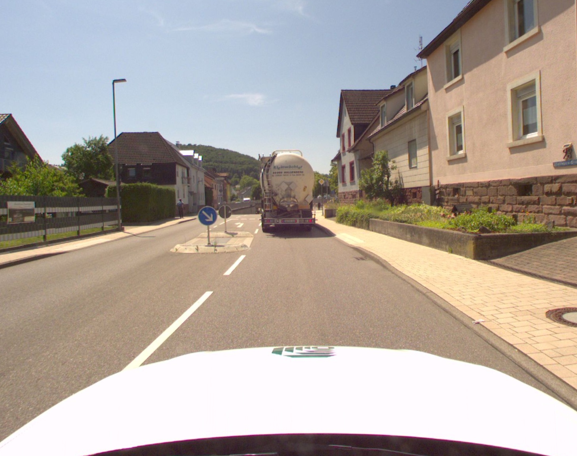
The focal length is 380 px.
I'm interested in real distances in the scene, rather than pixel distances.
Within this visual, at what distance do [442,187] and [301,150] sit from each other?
632 centimetres

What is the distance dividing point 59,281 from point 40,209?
782cm

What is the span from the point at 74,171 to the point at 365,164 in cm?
2742

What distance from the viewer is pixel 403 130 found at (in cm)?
1955

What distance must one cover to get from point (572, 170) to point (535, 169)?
1.30 metres

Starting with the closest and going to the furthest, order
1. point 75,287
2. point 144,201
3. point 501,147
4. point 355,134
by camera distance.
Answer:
point 75,287
point 501,147
point 144,201
point 355,134

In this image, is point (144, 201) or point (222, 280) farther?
point (144, 201)

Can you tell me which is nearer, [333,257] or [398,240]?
[333,257]

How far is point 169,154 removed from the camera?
164 feet

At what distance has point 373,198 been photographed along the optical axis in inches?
891

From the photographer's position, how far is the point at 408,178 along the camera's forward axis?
63.4ft

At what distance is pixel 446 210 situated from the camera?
13842 millimetres

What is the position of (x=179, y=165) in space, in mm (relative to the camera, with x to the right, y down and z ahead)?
(-14900, -8568, 52500)

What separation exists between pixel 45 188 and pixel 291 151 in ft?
40.1

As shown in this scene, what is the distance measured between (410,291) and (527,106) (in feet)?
27.0

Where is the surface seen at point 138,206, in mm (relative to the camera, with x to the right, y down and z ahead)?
(-10211, -1485, 26400)

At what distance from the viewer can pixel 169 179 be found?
49.1 metres

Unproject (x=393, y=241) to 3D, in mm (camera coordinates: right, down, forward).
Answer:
(3355, 422, 12196)

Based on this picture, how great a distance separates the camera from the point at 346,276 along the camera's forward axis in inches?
301

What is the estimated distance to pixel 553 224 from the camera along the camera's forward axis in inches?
381

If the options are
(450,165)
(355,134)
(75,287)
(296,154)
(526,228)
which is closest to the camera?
(75,287)

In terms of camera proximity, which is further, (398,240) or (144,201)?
(144,201)

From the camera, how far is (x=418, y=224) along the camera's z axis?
38.5 feet
